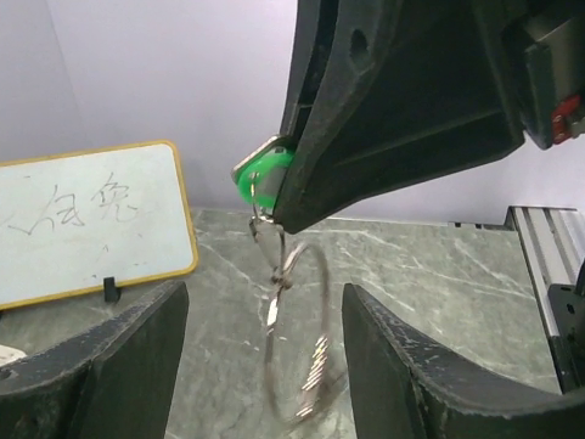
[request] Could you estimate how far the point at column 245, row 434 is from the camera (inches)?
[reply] The camera is 16.7 inches from the point at column 245, row 434.
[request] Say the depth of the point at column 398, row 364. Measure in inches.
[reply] Approximately 3.3 inches.
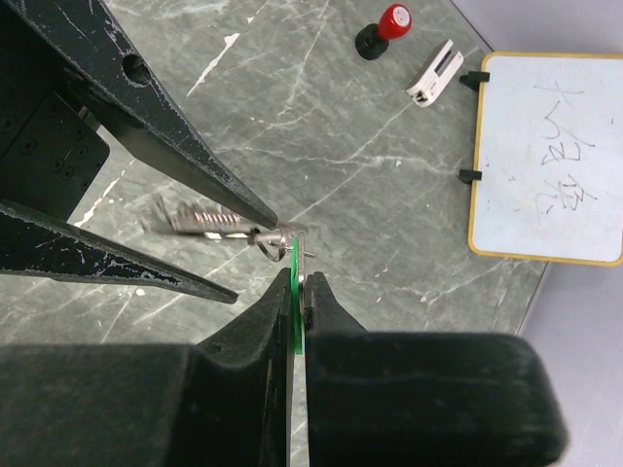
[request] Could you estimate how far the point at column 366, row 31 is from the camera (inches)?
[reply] The camera is 19.2 inches from the point at column 366, row 31.
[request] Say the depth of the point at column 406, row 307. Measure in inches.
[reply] Approximately 20.9 inches.
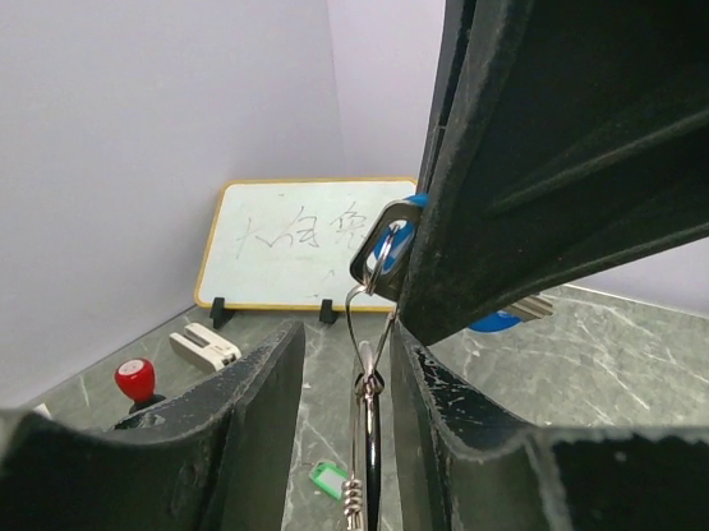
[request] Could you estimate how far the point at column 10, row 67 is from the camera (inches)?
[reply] The camera is 20.2 inches from the point at column 10, row 67.
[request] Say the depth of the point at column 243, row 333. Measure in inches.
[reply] Approximately 25.6 inches.
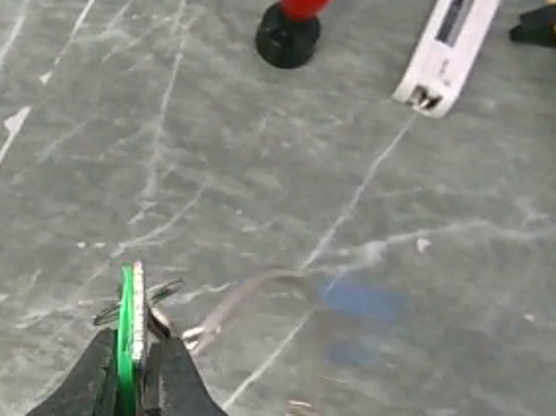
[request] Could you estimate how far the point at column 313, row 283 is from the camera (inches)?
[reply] The camera is 18.3 inches from the point at column 313, row 283.
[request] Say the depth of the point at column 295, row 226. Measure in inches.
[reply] Approximately 18.8 inches.
